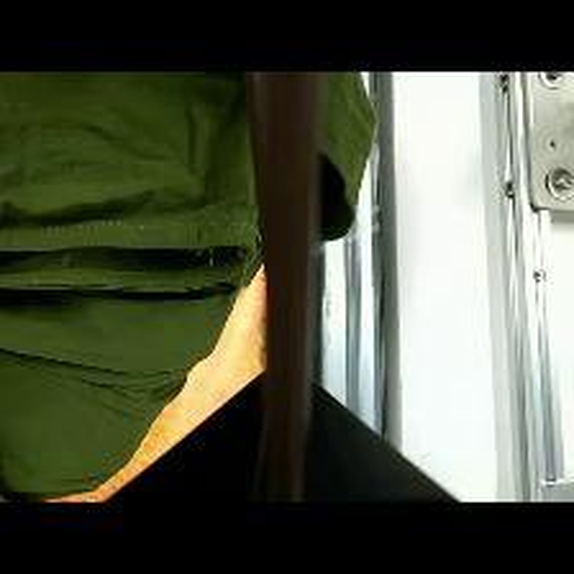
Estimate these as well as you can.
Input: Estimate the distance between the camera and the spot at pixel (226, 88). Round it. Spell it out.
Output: twenty-four centimetres
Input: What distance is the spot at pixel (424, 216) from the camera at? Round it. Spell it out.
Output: thirty-five centimetres
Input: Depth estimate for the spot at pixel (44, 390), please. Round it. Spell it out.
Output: twenty-four centimetres
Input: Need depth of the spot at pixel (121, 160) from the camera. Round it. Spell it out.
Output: twenty-three centimetres
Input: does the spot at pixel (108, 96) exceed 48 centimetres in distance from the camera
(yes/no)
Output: no
